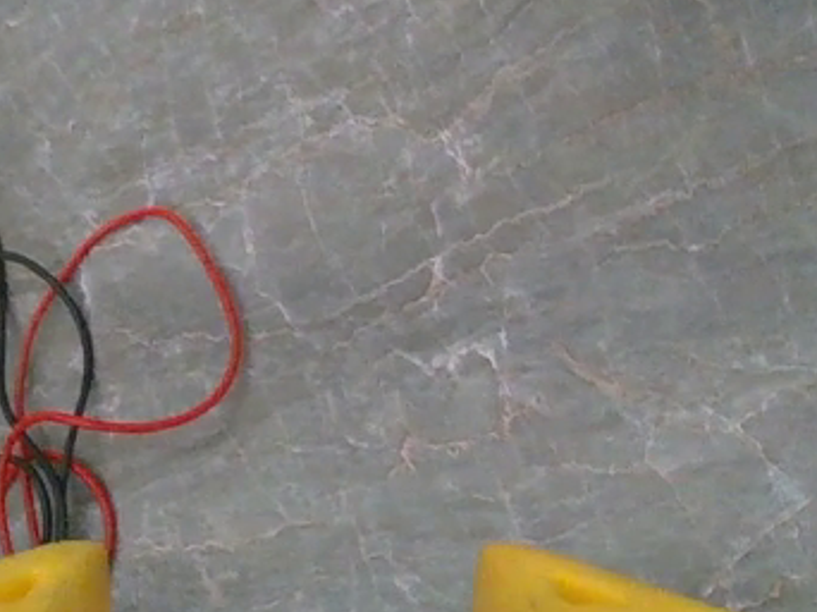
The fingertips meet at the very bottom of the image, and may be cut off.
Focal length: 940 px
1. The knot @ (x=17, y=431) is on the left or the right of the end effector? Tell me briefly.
Hmm, left.
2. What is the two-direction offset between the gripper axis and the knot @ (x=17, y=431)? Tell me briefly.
Move 9.3 cm to the left and 12.5 cm down.
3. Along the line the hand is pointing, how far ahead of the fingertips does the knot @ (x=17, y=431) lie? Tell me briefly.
Looks like 18.6 cm.
